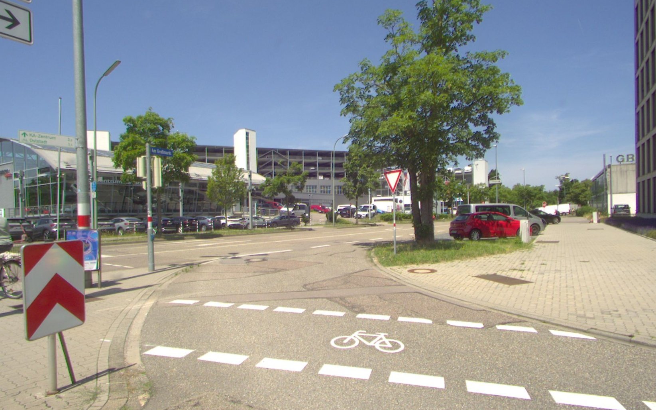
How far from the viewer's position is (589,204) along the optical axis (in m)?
78.4

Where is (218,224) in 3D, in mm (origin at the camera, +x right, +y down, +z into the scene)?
(-10669, 1773, 37530)

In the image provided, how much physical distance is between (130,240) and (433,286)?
19652mm

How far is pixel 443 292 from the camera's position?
8.14m

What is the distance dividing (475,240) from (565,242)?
371 cm

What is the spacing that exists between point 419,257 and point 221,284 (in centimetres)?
664

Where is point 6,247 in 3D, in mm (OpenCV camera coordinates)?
(-6193, 779, 7295)

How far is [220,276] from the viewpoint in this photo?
9.97 meters

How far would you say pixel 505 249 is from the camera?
14223 mm

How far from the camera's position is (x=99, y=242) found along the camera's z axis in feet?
27.4

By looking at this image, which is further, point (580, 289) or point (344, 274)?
point (344, 274)

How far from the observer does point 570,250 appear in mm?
14186

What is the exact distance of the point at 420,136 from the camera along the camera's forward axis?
1385 cm

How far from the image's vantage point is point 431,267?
1123cm

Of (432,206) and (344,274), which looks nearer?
(344,274)

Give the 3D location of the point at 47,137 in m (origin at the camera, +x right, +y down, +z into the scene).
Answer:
(-5.86, -1.35, 8.00)

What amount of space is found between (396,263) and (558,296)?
5.15 m

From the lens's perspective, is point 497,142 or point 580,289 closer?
point 580,289

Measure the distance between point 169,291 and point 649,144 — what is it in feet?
148

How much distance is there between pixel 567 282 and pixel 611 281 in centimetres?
86

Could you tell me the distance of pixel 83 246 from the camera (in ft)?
11.0

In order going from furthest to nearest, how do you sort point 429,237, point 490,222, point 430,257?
1. point 490,222
2. point 429,237
3. point 430,257

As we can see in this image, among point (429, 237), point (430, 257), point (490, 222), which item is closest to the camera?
point (430, 257)
